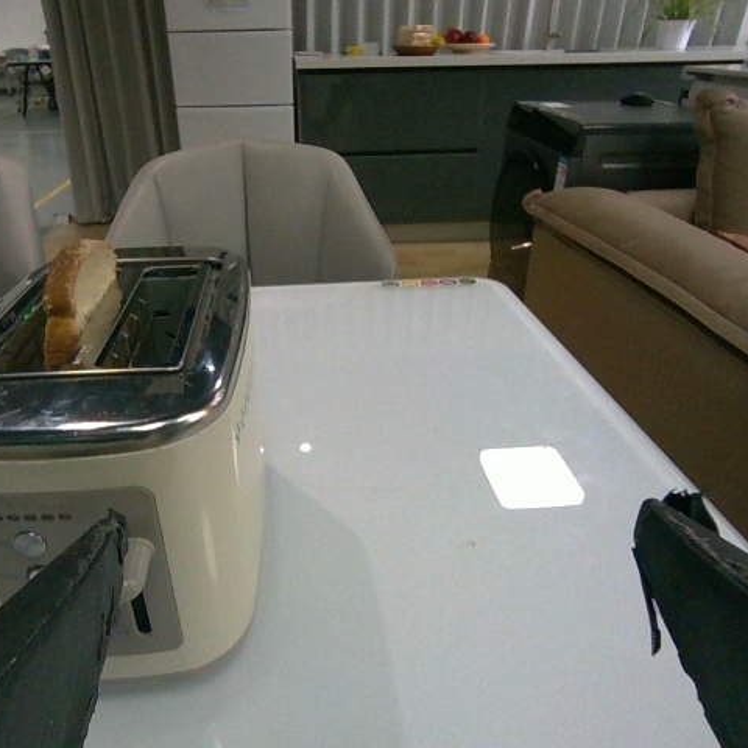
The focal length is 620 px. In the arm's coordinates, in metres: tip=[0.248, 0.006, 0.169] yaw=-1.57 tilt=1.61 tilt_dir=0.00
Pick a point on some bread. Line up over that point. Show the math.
Bread: at (81, 301)
Spot straight below the gripper: below the picture
Offset right in the picture ≈ -0.129 m
Offset up in the picture ≈ 0.235 m
Picture right, in the arm's axes = (cos(yaw), sin(yaw)) = (cos(-1.57), sin(-1.57)) = (0.001, -1.000)
Picture up, in the arm's axes = (-sin(yaw), cos(yaw)) = (1.000, 0.001)
Move = offset right × picture right + offset up × picture up = -0.129 × (0.001, -1.000) + 0.235 × (1.000, 0.001) = (0.235, 0.129) m
Target = tip + move = (0.248, 0.006) + (0.235, 0.129) = (0.483, 0.135) m
Distance to move = √(0.235² + 0.129²) = 0.268 m
Lined up already (within 0.02 m)? 0.268 ≥ 0.02, so no
